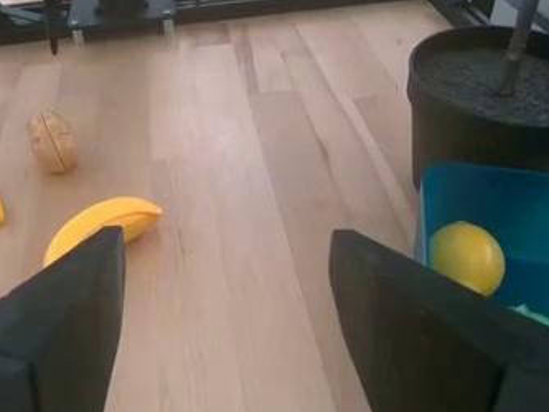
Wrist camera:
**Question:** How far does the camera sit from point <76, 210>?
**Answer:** 40.3 centimeters

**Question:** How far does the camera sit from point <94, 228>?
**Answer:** 34.9 centimeters

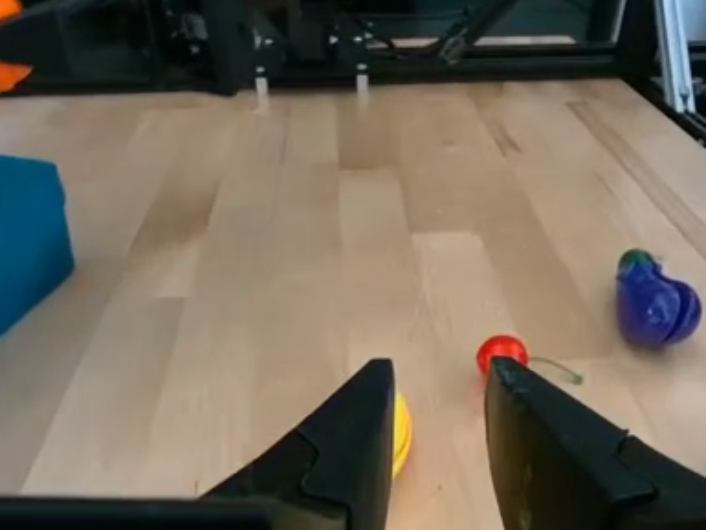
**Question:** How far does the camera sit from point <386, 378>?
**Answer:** 9.3 centimeters

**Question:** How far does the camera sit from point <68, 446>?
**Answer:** 27.3 centimeters

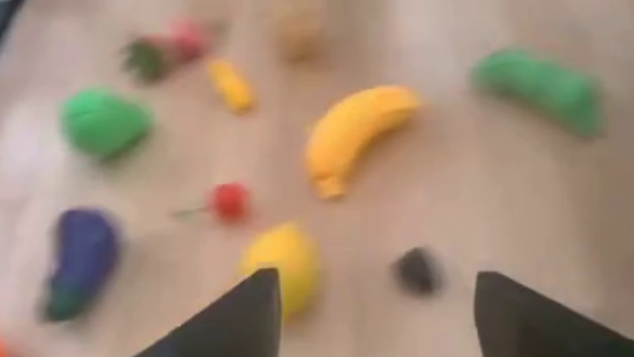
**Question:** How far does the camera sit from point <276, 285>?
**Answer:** 9.7 centimeters

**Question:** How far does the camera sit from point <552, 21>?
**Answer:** 43.1 centimeters

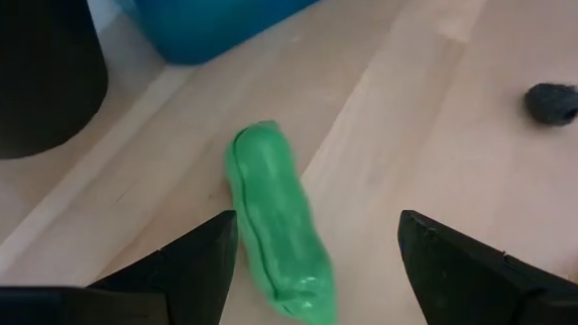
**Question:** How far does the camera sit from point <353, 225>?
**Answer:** 15.1 centimeters

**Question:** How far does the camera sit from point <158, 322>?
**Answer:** 5.4 centimeters

